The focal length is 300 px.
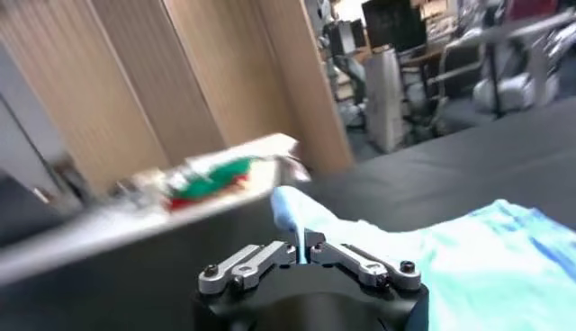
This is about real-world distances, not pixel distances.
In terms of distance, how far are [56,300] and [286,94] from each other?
1.584m

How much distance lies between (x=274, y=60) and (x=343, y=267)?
5.809ft

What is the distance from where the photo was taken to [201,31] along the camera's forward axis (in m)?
1.595

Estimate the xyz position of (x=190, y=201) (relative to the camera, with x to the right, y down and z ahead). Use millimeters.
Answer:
(-237, 83, 713)

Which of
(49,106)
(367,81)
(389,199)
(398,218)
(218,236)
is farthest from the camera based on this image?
(367,81)

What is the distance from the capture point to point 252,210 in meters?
0.580

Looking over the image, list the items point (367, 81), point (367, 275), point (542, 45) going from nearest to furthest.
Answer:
point (367, 275)
point (542, 45)
point (367, 81)

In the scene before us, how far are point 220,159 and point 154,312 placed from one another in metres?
0.556

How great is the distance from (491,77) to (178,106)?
2222 mm

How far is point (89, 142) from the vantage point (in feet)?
5.962

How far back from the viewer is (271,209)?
0.559 metres

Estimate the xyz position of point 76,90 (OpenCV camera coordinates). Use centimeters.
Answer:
(-126.3, -45.3, 173.8)

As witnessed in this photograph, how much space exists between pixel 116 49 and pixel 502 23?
7.446 feet

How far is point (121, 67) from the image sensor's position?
5.984 feet

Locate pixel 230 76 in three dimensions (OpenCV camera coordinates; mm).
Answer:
(-336, -521, 1715)

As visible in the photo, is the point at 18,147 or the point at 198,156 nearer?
the point at 198,156

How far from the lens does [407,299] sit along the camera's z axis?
0.487ft

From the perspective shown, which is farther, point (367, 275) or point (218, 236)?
point (218, 236)

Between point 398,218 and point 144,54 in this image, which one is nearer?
point 398,218

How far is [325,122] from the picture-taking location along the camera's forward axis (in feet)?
5.226

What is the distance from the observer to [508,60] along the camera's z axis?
266.5cm

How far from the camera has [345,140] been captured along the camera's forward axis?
1.510 metres

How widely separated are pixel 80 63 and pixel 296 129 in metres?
1.350
